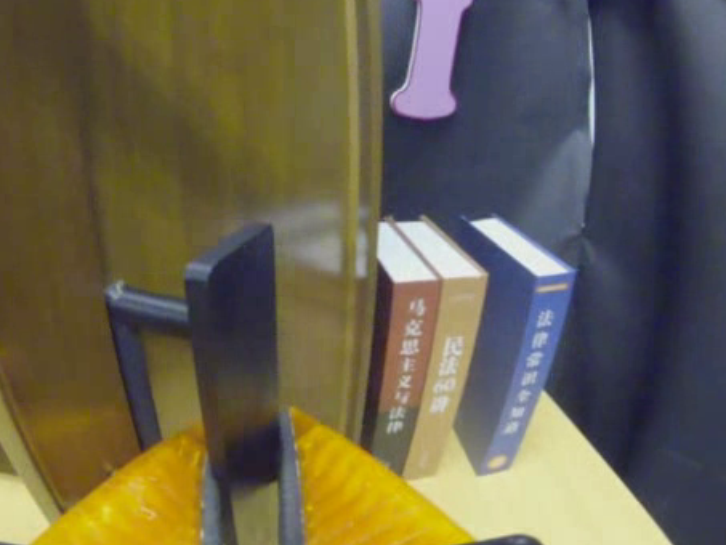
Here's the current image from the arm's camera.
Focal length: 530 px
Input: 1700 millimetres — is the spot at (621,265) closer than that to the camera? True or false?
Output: True.
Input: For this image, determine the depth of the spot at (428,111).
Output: 36.0 inches.
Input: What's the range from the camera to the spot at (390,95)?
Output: 34.3 inches.
